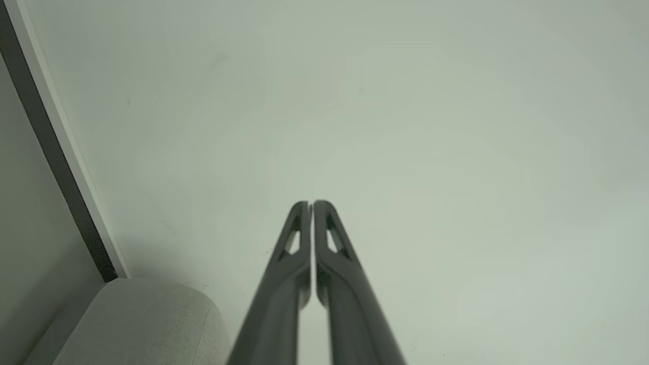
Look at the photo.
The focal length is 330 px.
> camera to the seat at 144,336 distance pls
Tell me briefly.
In this image, the depth of the seat at 144,336 is roughly 54.2 cm.
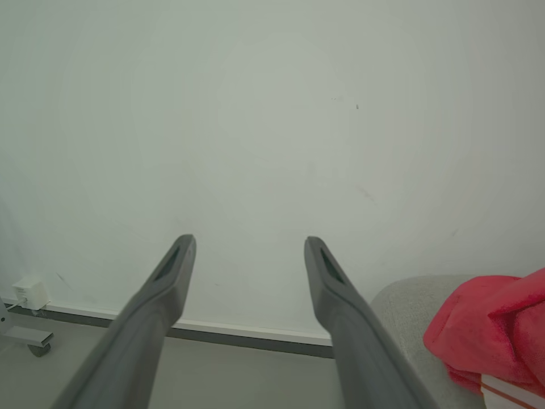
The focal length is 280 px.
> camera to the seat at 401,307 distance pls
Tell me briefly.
In this image, the depth of the seat at 401,307 is roughly 38.8 cm.
